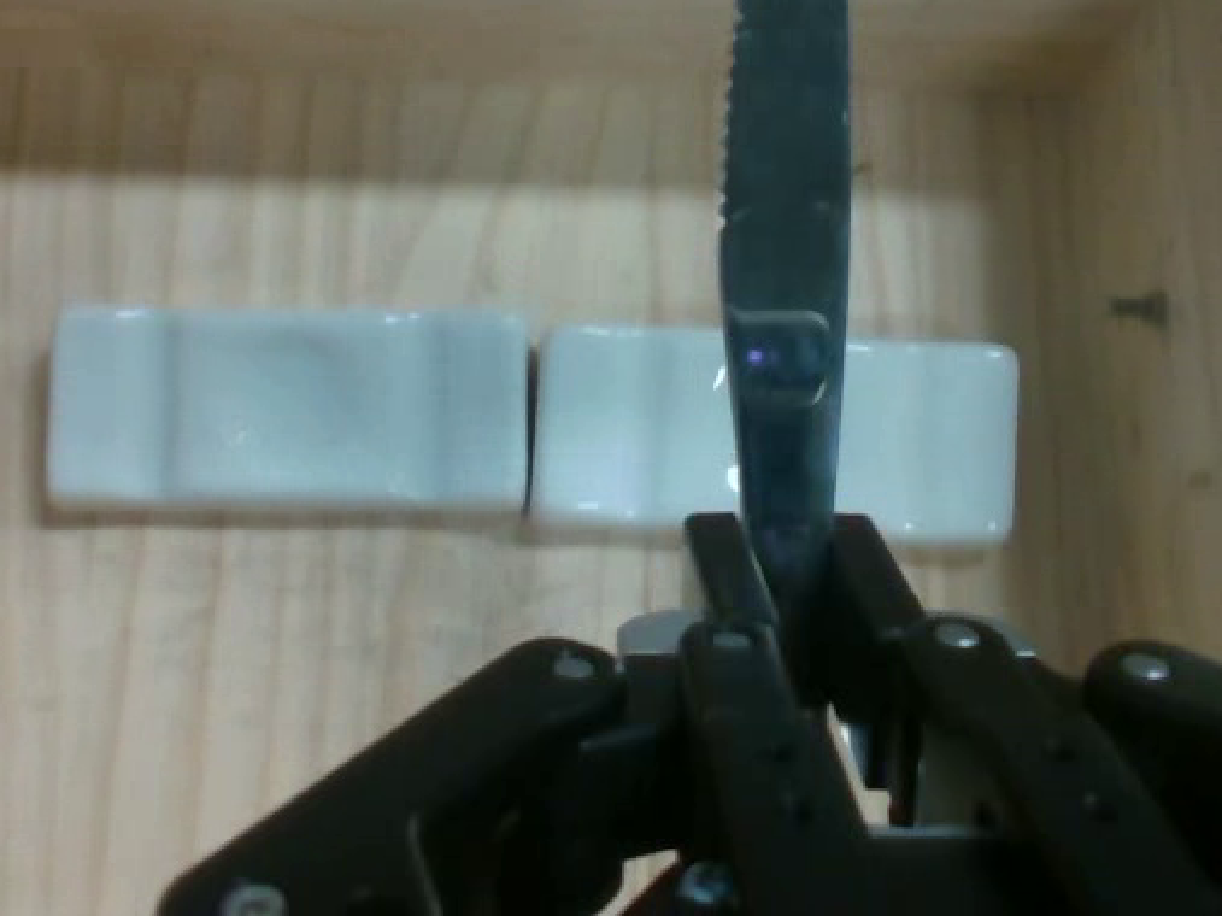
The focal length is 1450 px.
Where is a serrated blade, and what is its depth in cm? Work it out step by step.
Position in the image: (789, 95)
Endpoints: (723, 183), (848, 186)
Apparent size = √((848 - 723)² + (186 - 183)²) = 125 px
True size ≈ 1.4 cm
Distance from the camera = focal length × true size / apparent size = 1450 × 1.4 / 125 = 16.2 cm
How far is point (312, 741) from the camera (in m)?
0.327
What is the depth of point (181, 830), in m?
0.322
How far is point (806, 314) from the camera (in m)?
0.169
